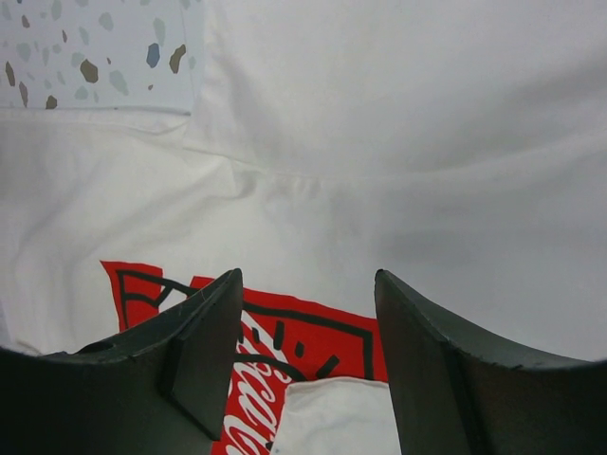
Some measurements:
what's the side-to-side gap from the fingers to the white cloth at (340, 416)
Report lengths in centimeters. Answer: Right: 2.1 cm
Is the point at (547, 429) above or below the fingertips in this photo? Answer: Below
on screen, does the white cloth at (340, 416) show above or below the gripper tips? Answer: Below
